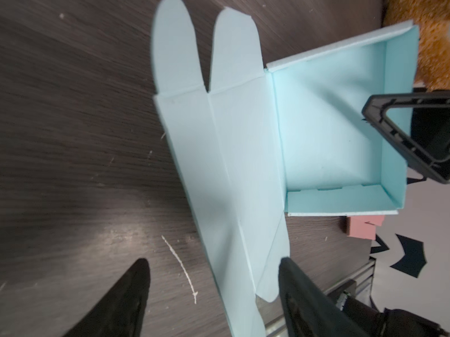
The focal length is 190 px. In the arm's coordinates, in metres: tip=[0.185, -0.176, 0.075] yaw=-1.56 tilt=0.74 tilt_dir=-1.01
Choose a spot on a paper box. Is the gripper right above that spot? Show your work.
Paper box: pixel (275, 146)
Spot straight below the gripper: (156, 224)
Error right in the picture ≈ 0.133 m
Error up in the picture ≈ 0.055 m
Picture right, in the arm's axes = (cos(yaw), sin(yaw)) = (cos(-1.56), sin(-1.56)) = (0.011, -1.000)
Picture up, in the arm's axes = (-sin(yaw), cos(yaw)) = (1.000, 0.011)
Move = error right * picture right + error up * picture up = 0.133 * (0.011, -1.000) + 0.055 * (1.000, 0.011) = (0.056, -0.132) m
Target = tip + move = (0.185, -0.176) + (0.056, -0.132) = (0.241, -0.308) m
Distance to move = sqrt(0.056^2 + (-0.132)^2) = 0.143 m
Lined up (within 0.02 m)? 0.143 >= 0.02, so no
